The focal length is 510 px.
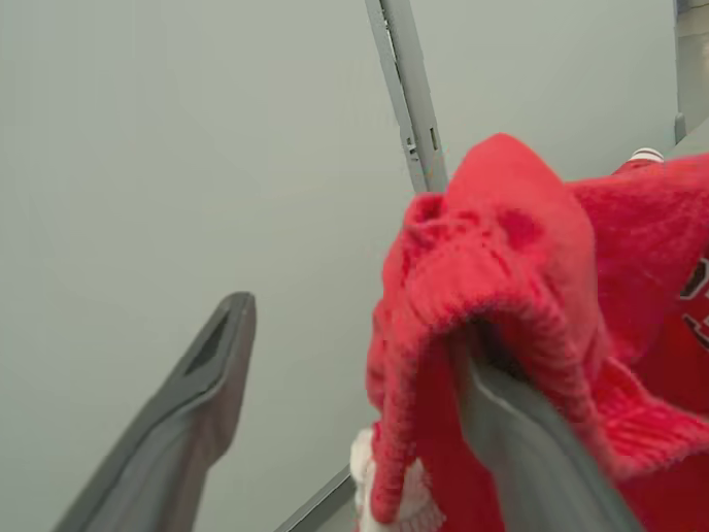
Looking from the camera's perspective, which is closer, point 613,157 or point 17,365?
point 17,365

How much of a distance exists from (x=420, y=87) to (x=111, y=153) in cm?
44.3

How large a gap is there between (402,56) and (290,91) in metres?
0.20

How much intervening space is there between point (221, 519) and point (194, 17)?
56.8 centimetres

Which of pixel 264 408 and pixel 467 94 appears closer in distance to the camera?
pixel 264 408

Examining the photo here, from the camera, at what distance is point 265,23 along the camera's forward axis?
1.833ft

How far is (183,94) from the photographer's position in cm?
50.7

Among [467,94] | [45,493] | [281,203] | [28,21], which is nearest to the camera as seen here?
[28,21]

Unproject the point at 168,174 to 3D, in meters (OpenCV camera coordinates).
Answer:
(-0.190, -0.093, 0.508)

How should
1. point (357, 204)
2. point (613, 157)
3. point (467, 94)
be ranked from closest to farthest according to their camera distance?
point (357, 204) < point (467, 94) < point (613, 157)

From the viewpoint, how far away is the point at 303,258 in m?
0.63

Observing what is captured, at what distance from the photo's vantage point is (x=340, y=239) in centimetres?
66.9

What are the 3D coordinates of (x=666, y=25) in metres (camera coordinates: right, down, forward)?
(0.701, -0.543, 1.157)

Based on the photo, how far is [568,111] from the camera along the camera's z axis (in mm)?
961

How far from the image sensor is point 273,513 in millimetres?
649

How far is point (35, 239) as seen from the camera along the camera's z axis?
433 mm

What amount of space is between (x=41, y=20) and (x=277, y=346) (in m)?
0.41

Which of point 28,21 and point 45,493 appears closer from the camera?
point 28,21

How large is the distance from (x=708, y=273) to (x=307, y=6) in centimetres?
56.6

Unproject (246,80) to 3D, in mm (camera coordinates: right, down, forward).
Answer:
(-119, -204, 554)

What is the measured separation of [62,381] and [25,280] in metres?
0.10

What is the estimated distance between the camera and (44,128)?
426 mm

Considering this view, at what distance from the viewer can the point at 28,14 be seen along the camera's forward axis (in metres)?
0.41
